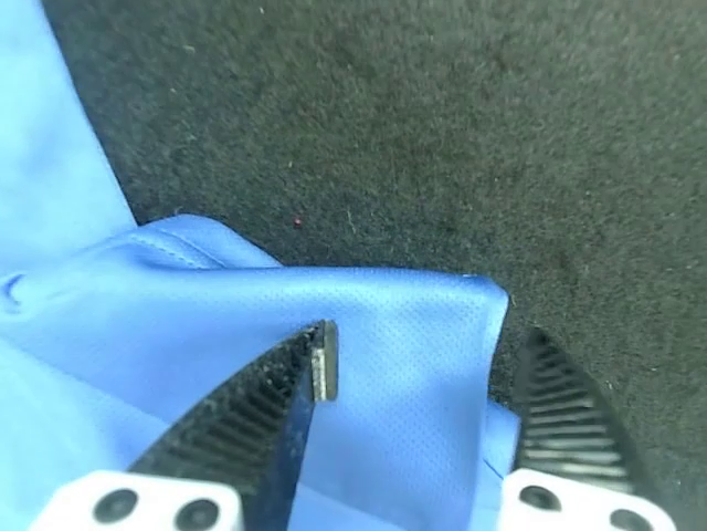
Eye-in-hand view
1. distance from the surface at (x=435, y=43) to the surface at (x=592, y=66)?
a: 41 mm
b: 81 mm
a
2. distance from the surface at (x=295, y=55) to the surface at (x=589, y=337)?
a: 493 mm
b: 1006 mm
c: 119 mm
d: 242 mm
c
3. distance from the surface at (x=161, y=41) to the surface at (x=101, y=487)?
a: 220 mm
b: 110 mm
b
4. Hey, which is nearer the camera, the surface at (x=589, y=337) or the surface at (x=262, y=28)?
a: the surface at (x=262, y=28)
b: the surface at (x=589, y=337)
a
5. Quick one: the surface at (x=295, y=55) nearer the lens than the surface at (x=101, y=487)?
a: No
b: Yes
a
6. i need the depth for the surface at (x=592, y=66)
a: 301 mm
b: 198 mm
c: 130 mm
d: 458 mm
c
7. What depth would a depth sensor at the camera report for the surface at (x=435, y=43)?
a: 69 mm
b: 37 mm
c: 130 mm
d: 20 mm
c
